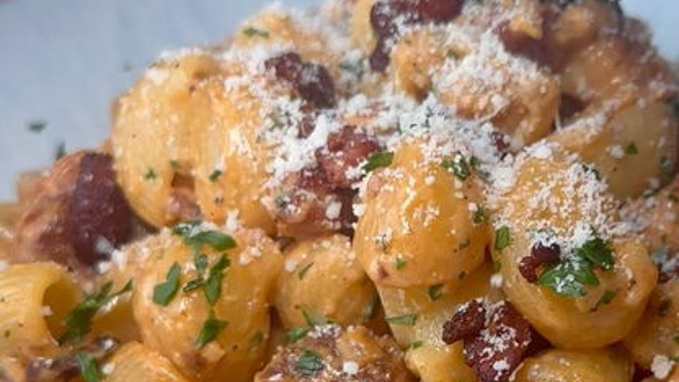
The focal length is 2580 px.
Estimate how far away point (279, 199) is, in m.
0.566
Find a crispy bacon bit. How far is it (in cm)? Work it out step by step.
Pixel: (74, 211)
Edges: (17, 258), (113, 172)
Apparent size = √((113 - 17)² + (258 - 172)²) = 129 px
Physical size ≈ 3.0 cm
Distance from the camera = focal length · physical size / apparent size = 2580 · 3.0 / 129 = 60.0 cm
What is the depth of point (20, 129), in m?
0.656
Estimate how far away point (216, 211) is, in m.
0.577
